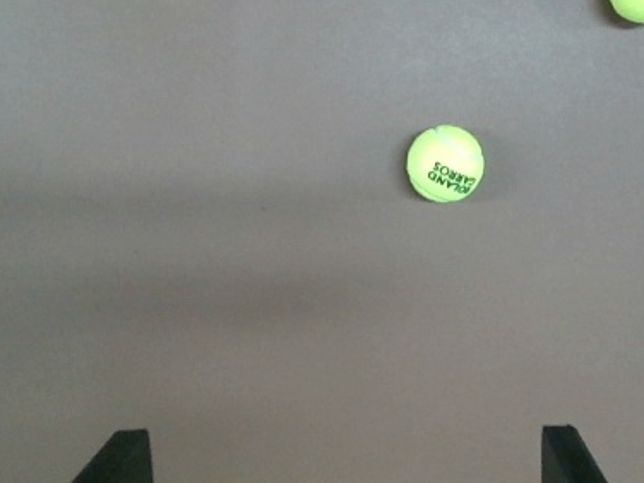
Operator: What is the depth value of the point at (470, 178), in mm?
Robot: Approximately 560 millimeters.
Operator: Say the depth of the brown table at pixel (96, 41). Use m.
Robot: Approximately 0.622 meters.
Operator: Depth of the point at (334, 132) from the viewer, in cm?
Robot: Looks like 62.0 centimeters.
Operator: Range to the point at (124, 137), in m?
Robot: 0.639 meters from the camera.
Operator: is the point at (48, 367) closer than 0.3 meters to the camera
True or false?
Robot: False
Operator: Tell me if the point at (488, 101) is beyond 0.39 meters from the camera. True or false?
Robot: True
